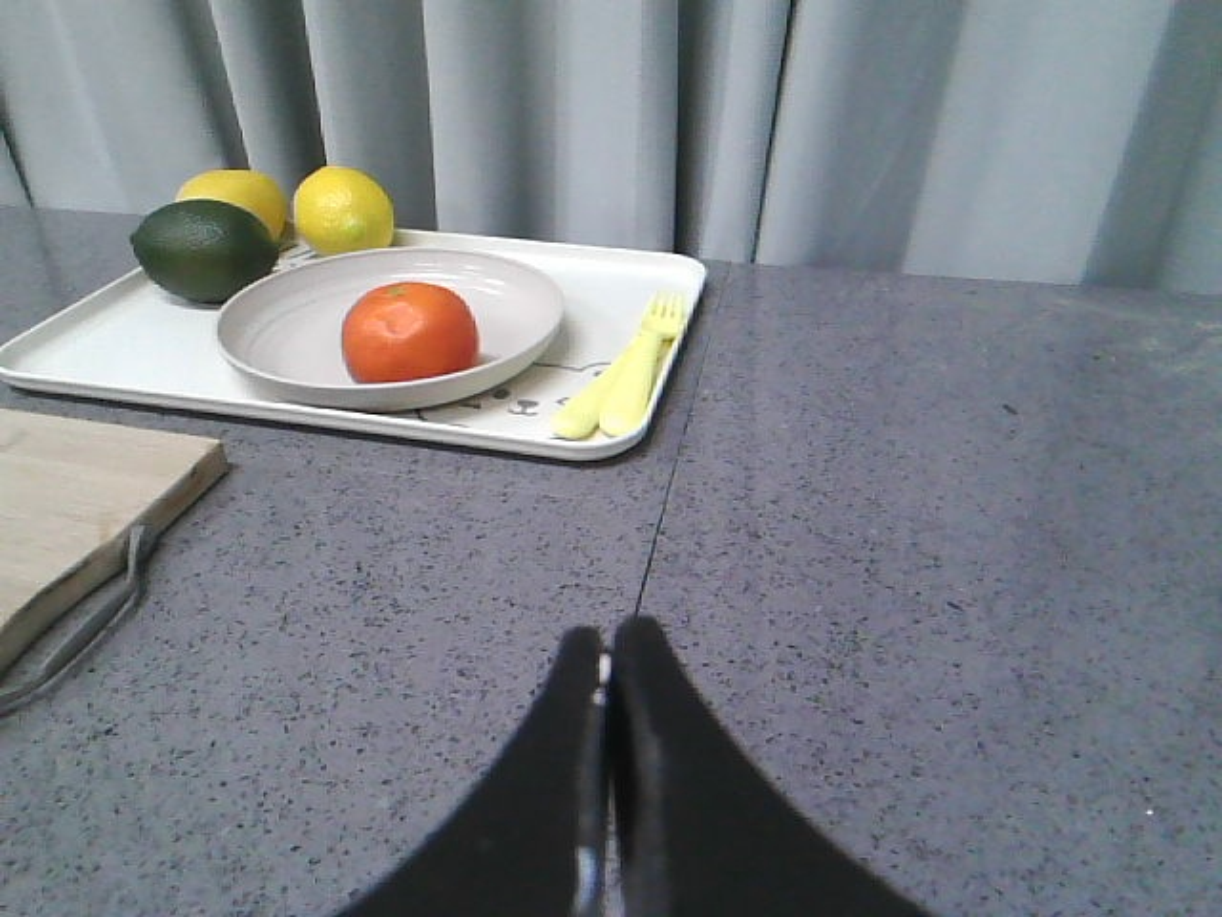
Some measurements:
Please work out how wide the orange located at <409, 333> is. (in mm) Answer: about 68 millimeters
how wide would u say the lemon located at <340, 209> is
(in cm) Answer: about 6.4 centimeters
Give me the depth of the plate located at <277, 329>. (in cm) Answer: about 58.2 centimeters
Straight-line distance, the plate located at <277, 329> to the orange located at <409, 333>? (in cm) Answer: about 15.2 centimeters
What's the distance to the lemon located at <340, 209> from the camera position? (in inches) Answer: about 25.2 inches
